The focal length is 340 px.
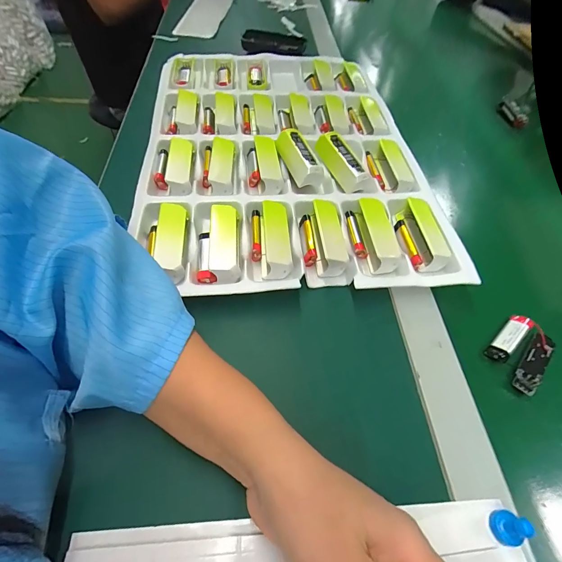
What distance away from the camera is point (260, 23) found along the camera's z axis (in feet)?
2.237

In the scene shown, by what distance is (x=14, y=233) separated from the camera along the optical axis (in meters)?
0.188

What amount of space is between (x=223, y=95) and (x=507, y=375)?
0.470 metres

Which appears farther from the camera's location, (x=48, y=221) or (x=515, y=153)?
(x=515, y=153)

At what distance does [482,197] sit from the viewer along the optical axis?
82.1cm

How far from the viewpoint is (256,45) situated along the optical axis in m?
0.575

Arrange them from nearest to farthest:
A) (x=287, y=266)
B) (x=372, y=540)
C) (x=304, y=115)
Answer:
(x=372, y=540) < (x=287, y=266) < (x=304, y=115)

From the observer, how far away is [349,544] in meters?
0.150

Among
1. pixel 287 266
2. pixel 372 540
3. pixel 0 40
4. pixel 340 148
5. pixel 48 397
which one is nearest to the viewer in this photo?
pixel 372 540

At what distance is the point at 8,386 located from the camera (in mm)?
182

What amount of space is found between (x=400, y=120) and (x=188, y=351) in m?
1.172

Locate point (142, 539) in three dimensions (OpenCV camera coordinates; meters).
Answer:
(-0.082, 0.152, 0.200)

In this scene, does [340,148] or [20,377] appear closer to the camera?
[20,377]

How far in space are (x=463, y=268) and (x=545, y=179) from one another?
1.959 feet

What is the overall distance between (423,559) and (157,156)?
1.348 ft

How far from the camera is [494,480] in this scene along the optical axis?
23.7 cm

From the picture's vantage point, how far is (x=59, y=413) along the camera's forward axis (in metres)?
0.215

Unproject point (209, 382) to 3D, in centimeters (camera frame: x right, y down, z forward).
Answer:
(-4.2, 5.9, 19.7)

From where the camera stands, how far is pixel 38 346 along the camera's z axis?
18.6 cm

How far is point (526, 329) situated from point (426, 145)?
2.937ft

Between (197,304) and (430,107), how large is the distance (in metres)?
1.069

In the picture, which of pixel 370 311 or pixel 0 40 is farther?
pixel 0 40

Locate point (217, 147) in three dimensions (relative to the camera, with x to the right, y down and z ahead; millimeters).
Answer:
(-74, -156, 396)
